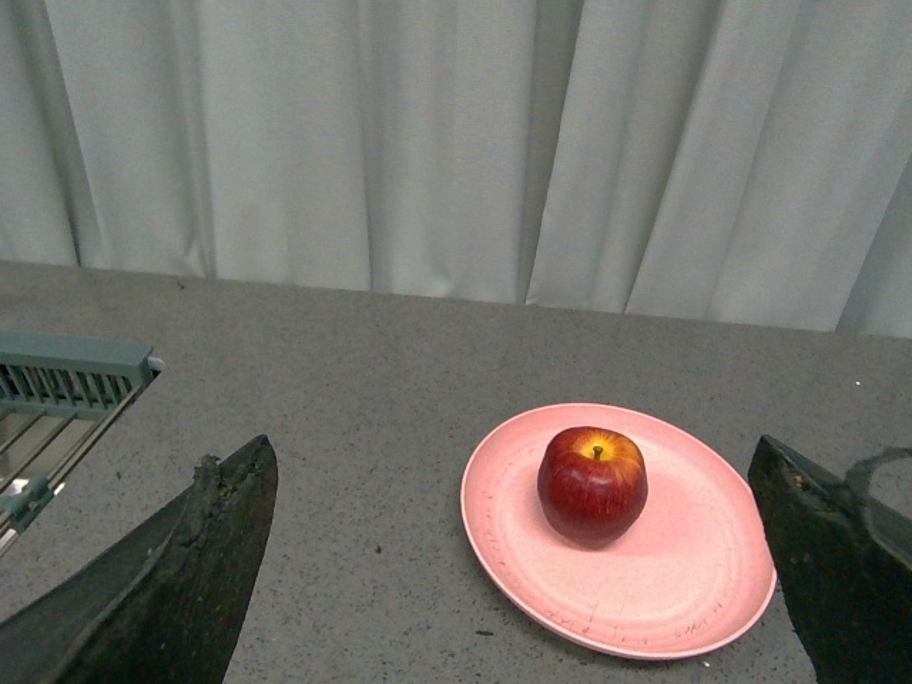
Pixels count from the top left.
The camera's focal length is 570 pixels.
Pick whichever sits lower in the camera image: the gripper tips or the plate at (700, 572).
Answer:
the plate at (700, 572)
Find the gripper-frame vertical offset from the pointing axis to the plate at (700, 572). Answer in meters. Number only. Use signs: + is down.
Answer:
0.269
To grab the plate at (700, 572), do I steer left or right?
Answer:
right
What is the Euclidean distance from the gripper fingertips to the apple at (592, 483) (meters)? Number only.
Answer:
0.293
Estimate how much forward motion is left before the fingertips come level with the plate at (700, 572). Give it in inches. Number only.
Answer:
7.4
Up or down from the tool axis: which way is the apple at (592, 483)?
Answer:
down
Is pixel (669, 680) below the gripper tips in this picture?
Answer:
yes
